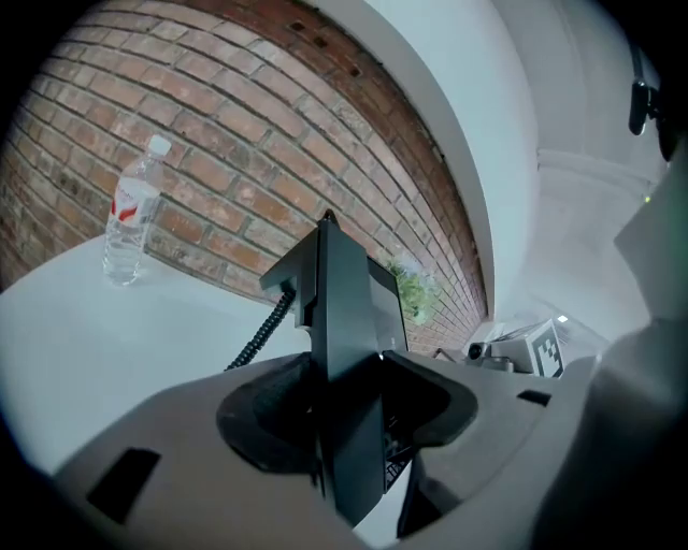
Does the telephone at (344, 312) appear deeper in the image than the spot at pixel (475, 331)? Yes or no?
No.

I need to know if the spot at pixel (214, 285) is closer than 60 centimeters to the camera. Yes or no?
Yes.

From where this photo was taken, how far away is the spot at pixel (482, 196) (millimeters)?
447 millimeters.

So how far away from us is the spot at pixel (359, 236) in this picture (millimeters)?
451 millimeters.

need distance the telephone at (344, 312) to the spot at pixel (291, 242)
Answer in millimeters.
315 millimeters.

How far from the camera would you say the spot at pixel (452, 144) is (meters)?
0.355 meters.

